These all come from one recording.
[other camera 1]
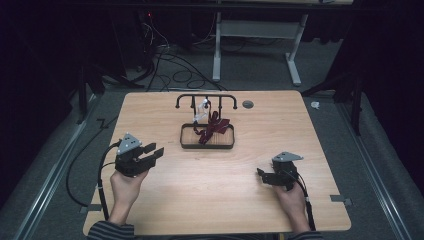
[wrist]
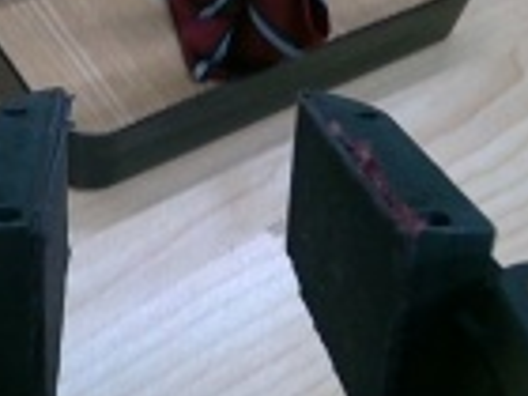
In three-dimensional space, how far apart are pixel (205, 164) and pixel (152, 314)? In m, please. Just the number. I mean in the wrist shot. 0.063
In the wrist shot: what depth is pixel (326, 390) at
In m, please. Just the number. 0.253
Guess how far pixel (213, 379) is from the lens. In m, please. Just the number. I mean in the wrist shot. 0.246
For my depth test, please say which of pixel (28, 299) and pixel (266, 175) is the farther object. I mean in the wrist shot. pixel (266, 175)
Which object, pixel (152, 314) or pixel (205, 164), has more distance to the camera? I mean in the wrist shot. pixel (205, 164)
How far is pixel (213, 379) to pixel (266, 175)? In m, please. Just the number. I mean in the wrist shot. 0.080
